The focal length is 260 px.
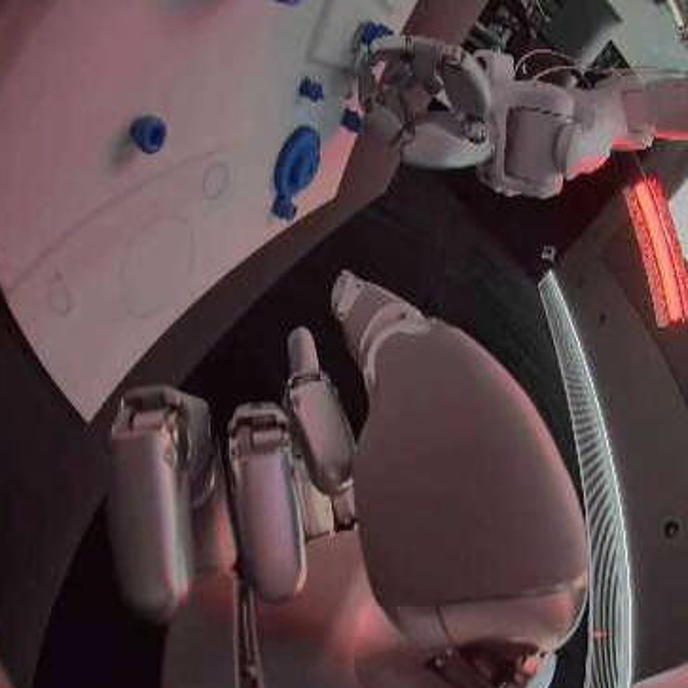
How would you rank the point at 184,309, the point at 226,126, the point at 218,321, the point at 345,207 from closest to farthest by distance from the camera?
the point at 226,126
the point at 184,309
the point at 218,321
the point at 345,207

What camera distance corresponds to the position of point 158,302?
0.543 ft

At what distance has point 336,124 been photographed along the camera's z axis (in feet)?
0.87

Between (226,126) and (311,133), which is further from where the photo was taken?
(311,133)

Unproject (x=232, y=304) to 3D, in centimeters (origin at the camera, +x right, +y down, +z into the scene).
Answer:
(-13.4, -4.0, 29.4)

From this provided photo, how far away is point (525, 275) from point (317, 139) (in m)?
2.73

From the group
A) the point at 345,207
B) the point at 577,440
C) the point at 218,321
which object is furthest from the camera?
the point at 577,440

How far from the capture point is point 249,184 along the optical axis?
20.1 centimetres

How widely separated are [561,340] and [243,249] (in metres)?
2.33

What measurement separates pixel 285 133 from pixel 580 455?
1831 millimetres

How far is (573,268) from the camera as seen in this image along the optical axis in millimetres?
1867

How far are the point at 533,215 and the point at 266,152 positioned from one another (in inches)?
113.35

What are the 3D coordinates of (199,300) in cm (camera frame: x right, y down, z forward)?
(-13.7, -3.5, 22.5)

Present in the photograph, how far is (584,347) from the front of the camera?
142.2 cm

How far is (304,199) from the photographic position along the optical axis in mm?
315

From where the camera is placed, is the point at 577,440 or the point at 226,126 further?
the point at 577,440

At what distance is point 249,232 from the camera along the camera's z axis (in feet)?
0.80

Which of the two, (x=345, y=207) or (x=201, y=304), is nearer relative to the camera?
(x=201, y=304)

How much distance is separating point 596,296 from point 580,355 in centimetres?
56.3

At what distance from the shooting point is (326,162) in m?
0.31

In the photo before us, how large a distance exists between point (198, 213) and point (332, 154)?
20.8 cm

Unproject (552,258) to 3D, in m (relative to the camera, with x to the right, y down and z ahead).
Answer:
(2.165, -0.799, 2.094)

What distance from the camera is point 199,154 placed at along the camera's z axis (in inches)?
5.32
